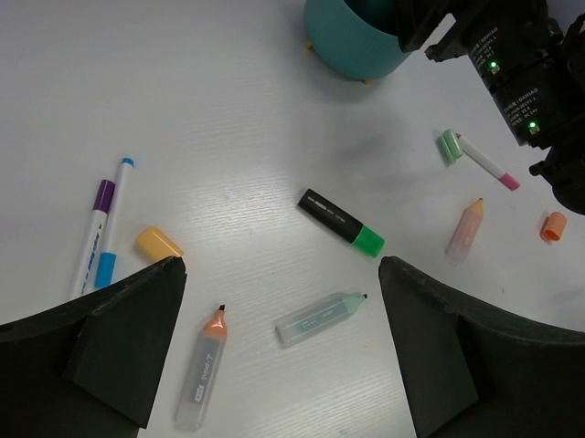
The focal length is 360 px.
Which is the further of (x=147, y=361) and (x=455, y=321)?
(x=147, y=361)

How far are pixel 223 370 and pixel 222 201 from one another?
16.1 centimetres

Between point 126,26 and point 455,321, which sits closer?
point 455,321

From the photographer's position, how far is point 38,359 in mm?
66

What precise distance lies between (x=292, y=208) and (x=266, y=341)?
0.139 metres

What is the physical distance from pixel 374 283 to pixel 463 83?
356 mm

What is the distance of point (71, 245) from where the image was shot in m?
0.305

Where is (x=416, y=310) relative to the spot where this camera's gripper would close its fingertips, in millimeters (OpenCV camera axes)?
(42, 10, -44)

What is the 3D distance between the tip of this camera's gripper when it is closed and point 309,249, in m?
0.231

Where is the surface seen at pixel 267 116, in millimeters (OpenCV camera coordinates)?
(-31, -123, 406)

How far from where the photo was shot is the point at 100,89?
350 millimetres

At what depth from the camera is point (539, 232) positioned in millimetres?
506

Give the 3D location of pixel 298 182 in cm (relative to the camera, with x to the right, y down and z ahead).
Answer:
(0.4, -4.6, 39.6)

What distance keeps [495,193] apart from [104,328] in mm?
528

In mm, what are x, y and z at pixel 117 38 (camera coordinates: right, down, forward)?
(-186, -194, 370)

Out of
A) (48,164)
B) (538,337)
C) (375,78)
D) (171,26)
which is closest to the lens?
(538,337)

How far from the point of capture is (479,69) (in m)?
0.290

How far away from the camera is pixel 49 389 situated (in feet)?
0.228

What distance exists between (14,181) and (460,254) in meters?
0.471

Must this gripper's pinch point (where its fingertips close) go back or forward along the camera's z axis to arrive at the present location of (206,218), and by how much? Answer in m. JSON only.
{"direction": "forward", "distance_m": 0.201}

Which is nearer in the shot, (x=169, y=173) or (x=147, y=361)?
(x=147, y=361)

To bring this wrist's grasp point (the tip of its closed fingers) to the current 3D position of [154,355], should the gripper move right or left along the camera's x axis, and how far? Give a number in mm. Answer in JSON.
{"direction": "left", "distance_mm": 41}

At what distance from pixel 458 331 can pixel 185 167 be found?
32.5 centimetres

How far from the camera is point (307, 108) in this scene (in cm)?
42.8

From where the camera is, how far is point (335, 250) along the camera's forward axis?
389 millimetres

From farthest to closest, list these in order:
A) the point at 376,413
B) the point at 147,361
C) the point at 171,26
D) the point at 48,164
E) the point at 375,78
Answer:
the point at 375,78 → the point at 171,26 → the point at 376,413 → the point at 48,164 → the point at 147,361

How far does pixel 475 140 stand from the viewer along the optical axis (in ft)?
1.681
